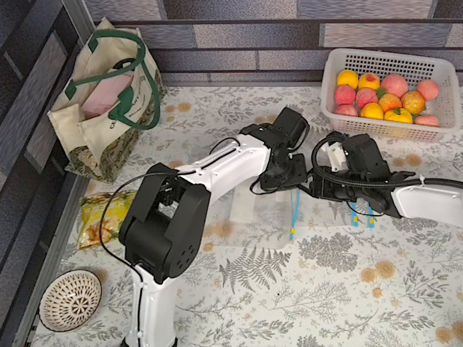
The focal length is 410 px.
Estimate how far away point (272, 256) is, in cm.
90.3
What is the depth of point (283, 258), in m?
0.90
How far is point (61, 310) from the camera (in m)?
0.81
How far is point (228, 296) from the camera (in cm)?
84.8
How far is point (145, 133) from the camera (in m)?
1.12
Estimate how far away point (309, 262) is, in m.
0.90
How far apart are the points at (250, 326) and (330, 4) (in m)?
0.78
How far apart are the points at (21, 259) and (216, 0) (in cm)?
73.2
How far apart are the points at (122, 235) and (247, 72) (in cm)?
76.9
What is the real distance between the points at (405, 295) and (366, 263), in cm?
9.8
